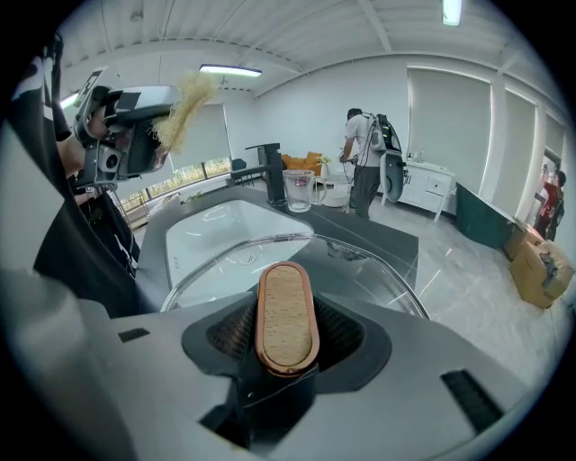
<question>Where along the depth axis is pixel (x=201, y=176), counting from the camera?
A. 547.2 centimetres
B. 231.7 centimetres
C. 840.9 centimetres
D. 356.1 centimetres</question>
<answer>D.</answer>
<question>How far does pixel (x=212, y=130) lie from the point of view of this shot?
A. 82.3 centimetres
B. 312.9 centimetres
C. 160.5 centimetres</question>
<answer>B.</answer>
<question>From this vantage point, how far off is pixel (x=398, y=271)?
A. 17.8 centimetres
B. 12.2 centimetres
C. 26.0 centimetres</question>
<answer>A.</answer>
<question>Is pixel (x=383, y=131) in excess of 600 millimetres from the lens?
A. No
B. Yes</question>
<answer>B.</answer>
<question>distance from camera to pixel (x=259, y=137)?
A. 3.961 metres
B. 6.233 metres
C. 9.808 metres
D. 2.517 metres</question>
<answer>A.</answer>
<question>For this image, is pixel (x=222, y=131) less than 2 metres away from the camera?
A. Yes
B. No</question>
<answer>B.</answer>
